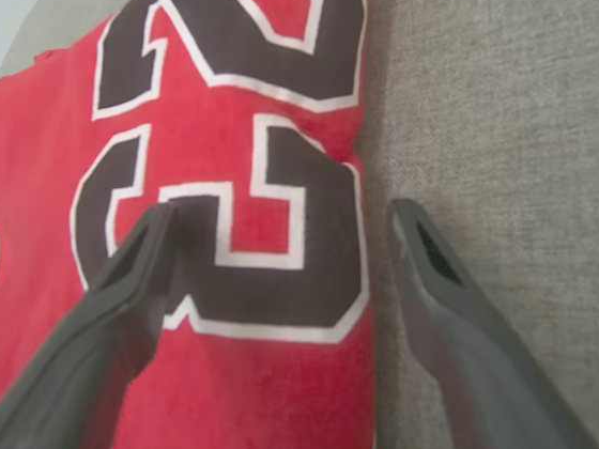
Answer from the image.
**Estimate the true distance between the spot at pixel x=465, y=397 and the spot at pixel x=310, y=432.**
4.1 centimetres.

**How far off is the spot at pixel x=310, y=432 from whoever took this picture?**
10.3 centimetres.

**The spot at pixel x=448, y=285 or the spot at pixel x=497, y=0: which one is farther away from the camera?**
The spot at pixel x=497, y=0.

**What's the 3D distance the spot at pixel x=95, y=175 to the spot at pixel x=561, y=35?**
11.9 centimetres.

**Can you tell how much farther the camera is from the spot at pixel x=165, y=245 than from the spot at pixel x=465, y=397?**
2.6 centimetres.

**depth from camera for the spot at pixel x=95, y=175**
14.4 centimetres.

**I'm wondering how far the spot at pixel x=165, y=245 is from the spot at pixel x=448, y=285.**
5.1 centimetres.

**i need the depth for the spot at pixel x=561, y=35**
10.6 centimetres.

